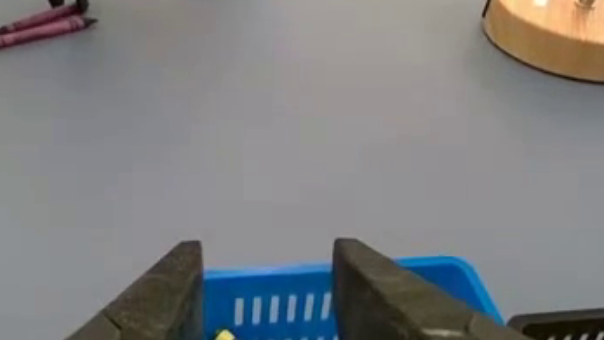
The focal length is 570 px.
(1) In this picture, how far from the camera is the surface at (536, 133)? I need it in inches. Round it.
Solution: about 16in
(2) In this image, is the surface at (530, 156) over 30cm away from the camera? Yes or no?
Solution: yes
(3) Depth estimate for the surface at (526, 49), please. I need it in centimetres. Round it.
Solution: about 48cm
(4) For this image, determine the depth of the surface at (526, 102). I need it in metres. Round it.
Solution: about 0.45m
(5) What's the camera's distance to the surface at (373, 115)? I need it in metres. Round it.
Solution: about 0.41m
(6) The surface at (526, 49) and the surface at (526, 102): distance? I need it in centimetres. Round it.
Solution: about 6cm
